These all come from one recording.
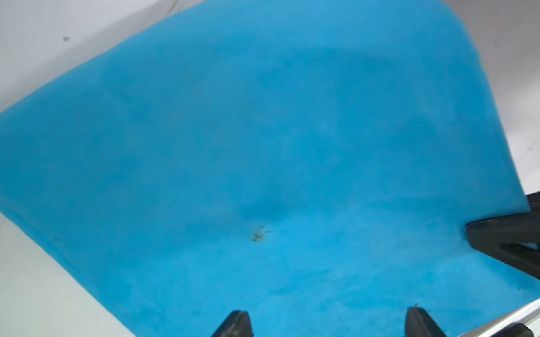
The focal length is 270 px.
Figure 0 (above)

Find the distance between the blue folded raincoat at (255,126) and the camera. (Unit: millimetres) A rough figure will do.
approx. 138 millimeters
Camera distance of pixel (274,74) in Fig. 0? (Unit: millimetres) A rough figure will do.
approx. 130 millimeters
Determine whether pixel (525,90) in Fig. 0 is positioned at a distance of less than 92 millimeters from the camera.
no
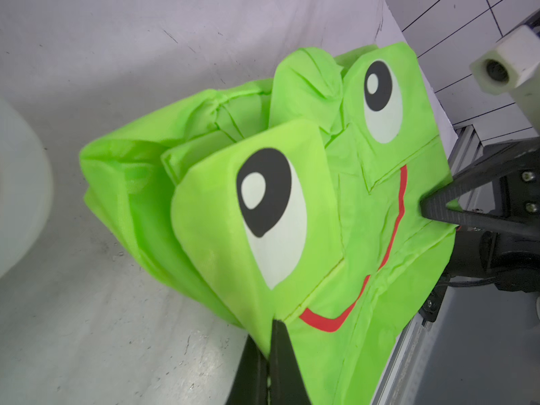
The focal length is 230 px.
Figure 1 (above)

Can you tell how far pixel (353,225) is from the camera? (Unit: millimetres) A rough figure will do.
approx. 150 millimeters
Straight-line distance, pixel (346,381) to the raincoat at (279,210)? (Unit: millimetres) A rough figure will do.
approx. 130 millimeters
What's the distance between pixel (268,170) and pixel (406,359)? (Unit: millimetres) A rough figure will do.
approx. 358 millimeters
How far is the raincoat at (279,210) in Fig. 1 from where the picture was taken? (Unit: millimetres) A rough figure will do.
approx. 96 millimeters
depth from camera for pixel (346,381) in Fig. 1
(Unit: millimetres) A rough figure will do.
approx. 152 millimeters
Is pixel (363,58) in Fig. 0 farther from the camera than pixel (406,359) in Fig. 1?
no
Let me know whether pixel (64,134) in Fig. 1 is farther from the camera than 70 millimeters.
yes
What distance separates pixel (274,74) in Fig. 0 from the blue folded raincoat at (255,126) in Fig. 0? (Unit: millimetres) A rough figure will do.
approx. 25 millimeters
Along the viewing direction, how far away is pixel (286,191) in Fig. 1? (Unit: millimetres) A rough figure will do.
approx. 99 millimeters
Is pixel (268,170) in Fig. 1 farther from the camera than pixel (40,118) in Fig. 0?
no
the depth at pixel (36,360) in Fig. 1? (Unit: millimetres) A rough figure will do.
approx. 138 millimeters
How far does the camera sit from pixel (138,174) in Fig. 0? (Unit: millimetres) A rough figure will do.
approx. 146 millimeters
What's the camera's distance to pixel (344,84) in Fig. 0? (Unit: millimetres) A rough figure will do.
approx. 126 millimeters
